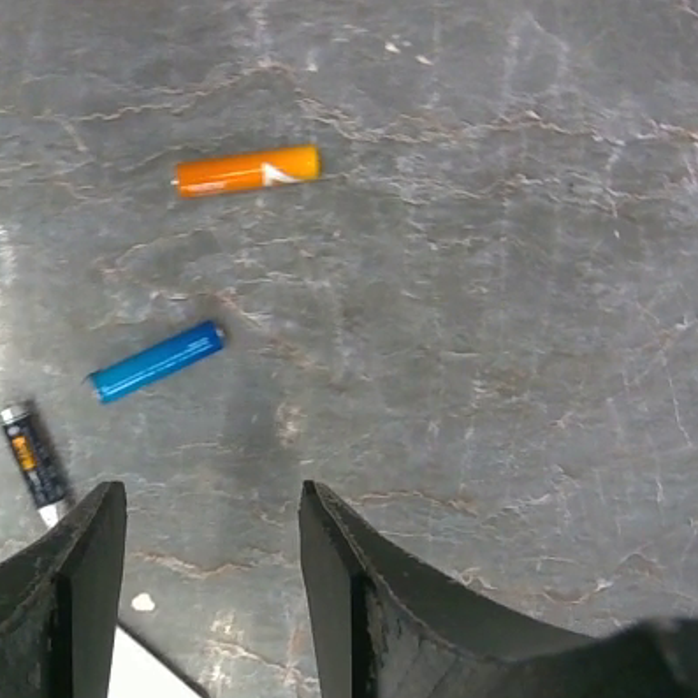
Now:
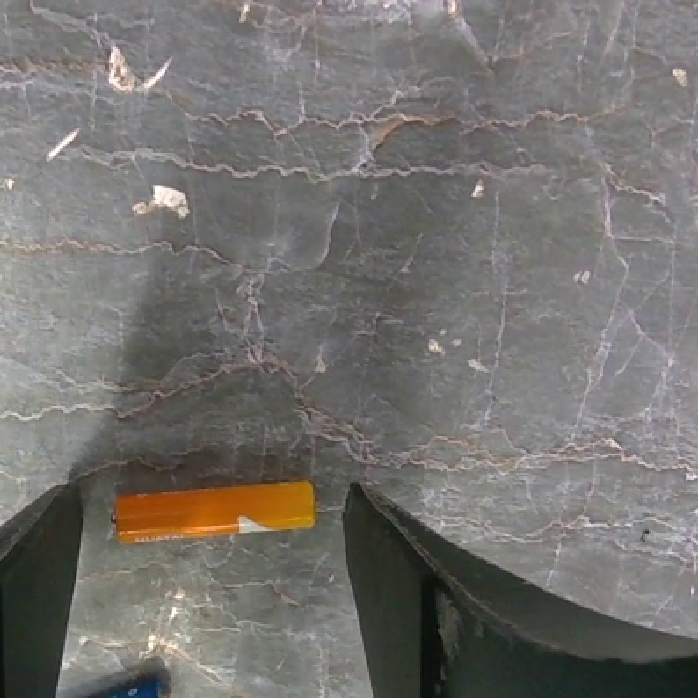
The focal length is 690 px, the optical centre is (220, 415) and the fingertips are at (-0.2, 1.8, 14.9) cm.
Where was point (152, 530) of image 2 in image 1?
[202, 179]
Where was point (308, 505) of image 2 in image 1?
[313, 161]
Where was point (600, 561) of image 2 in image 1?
[540, 212]
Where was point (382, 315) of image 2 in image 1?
[351, 27]
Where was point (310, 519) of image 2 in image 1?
[314, 165]
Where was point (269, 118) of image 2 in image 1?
out of view
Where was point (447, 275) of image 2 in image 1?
out of view
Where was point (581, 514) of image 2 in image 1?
[518, 172]
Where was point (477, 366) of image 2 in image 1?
[423, 60]
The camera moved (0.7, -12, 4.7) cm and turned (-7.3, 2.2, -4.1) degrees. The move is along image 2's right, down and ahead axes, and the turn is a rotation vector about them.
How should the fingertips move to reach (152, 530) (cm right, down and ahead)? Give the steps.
In image 1: (202, 179)
Lens distortion: small
With the camera's turn undone = (202, 179) rotated by (7.3, -2.2, 4.1) degrees = (195, 74)
Shift in y = 74 − 530 = -456 px
Pixels from centre = 74 − 415 = -341 px
Depth = (focal length × move down − pixels from centre × move ahead) / shift = (690 × (-12) − (-341) × 4.7) / (-456) = (-8280 − (-1602.7)) / (-456) = -6677.3 / (-456) = 14.6 cm
Right of the camera = (x − centre x) × depth / focal length = (152 − 220) × 14.6 / 690 = -1.4 cm
Down from the camera = (y − centre y) × depth / focal length = (530 − 415) × 14.6 / 690 = 2.4 cm
Offset = (right, down, depth) − fingertips = (-1.4, 2.4, 14.6) − (-0.2, 1.8, 14.9) = (-1.2, 0.6, -0.3) cm
Is that point where the fingertips would close? yes
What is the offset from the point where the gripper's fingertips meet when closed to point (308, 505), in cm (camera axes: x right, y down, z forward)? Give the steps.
In image 1: (313, 161)
Lens distortion: small
With the camera's turn undone = (313, 161) rotated by (7.3, -2.2, 4.1) degrees = (313, 64)
Shift in y = 64 − 505 = -441 px
Pixels from centre = 64 − 415 = -351 px
Depth = (focal length × move down − pixels from centre × move ahead) / shift = (690 × (-12) − (-351) × 4.7) / (-441) = (-8280 − (-1649.7)) / (-441) = -6630.3 / (-441) = 15.0 cm
Right of the camera = (x − centre x) × depth / focal length = (308 − 220) × 15.0 / 690 = 1.9 cm
Down from the camera = (y − centre y) × depth / focal length = (505 − 415) × 15.0 / 690 = 2.0 cm
Offset = (right, down, depth) − fingertips = (1.9, 2.0, 15.0) − (-0.2, 1.8, 14.9) = (2.1, 0.2, 0.1) cm
Is that point where the fingertips would close? maybe
